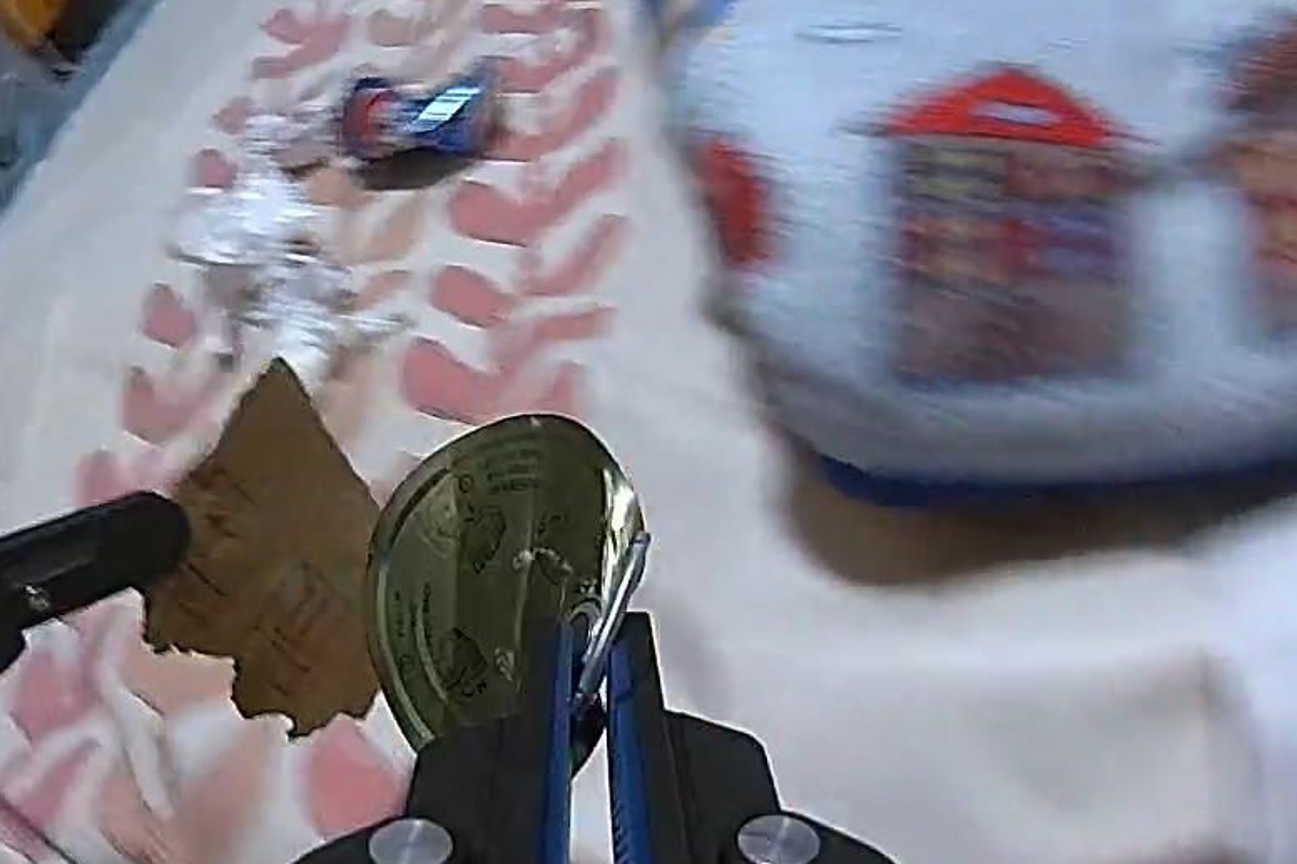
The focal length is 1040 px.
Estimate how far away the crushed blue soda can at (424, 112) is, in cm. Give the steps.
True size ≈ 9.6 cm
Opposite edges: (340, 117), (501, 109)
Apparent size = sqrt((501 - 340)^2 + (117 - 109)^2) = 161 px
Distance from the camera = focal length * true size / apparent size = 1040 * 9.6 / 161 = 62.0 cm
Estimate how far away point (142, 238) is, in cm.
70.2
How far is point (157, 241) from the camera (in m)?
0.689
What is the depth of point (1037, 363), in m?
0.234
